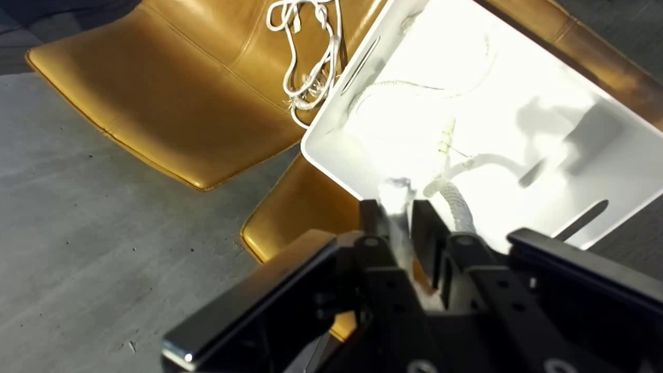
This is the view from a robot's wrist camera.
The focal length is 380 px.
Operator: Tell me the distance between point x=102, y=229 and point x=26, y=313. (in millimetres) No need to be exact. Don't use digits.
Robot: one hundred fifty-five millimetres
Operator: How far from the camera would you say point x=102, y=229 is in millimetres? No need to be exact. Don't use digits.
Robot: five hundred seventy-two millimetres
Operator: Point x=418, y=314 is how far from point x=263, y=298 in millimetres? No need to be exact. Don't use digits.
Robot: thirty-eight millimetres
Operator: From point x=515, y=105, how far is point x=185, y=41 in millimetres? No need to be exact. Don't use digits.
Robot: six hundred nine millimetres
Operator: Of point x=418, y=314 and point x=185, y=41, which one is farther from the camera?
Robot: point x=185, y=41
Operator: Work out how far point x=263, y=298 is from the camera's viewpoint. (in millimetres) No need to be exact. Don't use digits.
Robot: ninety-six millimetres
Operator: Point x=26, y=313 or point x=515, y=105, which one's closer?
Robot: point x=26, y=313
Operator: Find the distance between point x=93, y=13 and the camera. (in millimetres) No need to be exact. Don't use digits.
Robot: one thousand seven hundred twelve millimetres
